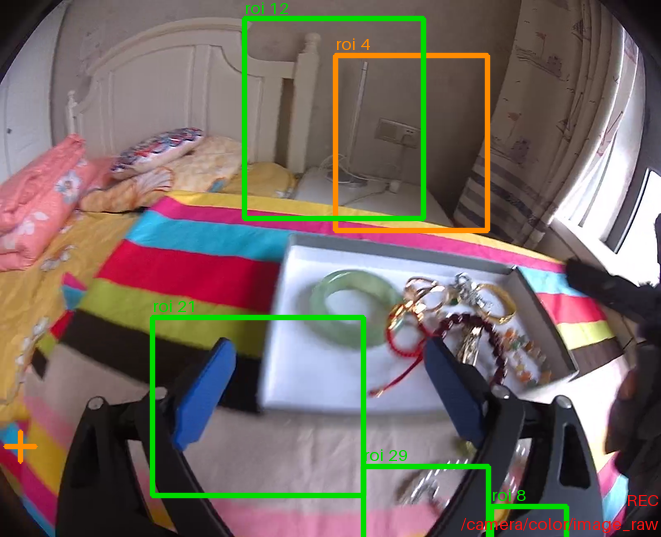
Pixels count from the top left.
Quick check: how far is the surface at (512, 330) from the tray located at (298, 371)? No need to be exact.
approx. 21 cm
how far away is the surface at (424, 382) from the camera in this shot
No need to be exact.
approx. 17 cm
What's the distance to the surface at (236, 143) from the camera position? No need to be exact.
approx. 86 cm
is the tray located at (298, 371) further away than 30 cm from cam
no
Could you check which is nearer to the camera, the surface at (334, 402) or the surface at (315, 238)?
the surface at (334, 402)
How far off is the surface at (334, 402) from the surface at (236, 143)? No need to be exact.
approx. 99 cm
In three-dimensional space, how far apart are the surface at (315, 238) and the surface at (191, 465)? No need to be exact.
approx. 22 cm
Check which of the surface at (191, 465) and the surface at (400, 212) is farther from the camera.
the surface at (400, 212)
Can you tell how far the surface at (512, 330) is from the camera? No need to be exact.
approx. 20 cm
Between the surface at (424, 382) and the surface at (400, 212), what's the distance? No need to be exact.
approx. 65 cm
